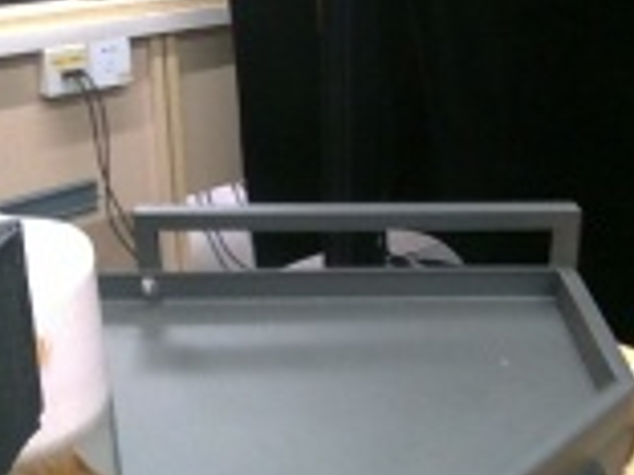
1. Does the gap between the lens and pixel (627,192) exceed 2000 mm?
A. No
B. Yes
A. No
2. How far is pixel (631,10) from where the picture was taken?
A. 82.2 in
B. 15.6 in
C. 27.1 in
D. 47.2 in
D. 47.2 in
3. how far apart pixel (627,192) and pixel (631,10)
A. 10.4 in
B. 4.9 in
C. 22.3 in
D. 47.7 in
A. 10.4 in
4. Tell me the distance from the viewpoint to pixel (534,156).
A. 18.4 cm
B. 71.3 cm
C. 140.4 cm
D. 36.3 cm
C. 140.4 cm
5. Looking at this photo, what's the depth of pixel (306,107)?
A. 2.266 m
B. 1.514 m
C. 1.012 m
B. 1.514 m
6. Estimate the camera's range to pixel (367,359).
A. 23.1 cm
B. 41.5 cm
B. 41.5 cm
